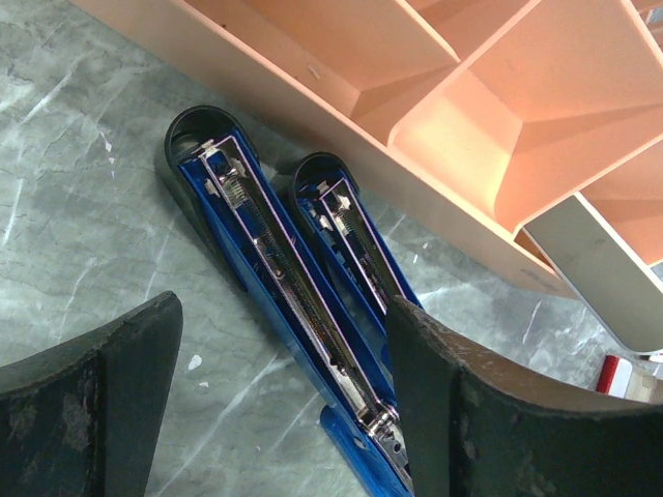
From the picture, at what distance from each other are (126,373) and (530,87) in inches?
7.24

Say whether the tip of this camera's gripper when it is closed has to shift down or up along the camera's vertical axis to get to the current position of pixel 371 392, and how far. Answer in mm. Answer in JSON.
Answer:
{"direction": "down", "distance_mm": 41}

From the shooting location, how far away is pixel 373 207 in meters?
0.207

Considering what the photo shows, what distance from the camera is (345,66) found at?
0.166 m

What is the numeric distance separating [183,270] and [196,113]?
0.056 metres

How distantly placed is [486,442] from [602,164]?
0.148 meters

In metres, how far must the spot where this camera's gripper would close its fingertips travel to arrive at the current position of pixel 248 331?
0.038

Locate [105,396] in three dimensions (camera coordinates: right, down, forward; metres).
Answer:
(-0.046, 0.030, 0.087)

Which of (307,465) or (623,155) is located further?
(307,465)

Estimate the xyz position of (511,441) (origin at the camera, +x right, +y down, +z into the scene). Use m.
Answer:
(0.025, 0.027, 0.063)

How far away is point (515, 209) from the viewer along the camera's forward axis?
0.659 ft

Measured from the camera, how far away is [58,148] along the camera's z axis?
0.135 m

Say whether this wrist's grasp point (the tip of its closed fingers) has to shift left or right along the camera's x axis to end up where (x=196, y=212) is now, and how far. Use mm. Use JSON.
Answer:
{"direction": "left", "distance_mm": 30}

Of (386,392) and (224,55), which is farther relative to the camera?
(386,392)

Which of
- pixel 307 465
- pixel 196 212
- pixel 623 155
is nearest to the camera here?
pixel 196 212

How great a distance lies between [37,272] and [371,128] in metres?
0.122

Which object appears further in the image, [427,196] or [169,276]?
[427,196]

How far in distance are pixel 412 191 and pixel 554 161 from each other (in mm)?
65

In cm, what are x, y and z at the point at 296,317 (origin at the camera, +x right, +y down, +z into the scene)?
(-1.3, 2.6, 16.5)

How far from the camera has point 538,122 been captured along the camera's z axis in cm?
20.8

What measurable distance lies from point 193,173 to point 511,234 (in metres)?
0.135

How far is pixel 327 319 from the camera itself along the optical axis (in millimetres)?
171

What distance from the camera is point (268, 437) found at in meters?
0.189

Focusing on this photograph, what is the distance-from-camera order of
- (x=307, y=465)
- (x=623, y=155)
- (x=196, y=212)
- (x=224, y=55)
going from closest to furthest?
(x=224, y=55)
(x=196, y=212)
(x=623, y=155)
(x=307, y=465)

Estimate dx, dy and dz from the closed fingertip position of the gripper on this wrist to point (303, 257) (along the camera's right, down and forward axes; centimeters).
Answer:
(0.6, -1.5, 1.6)

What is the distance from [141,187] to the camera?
0.150 meters

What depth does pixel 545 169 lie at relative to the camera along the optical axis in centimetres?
19.8
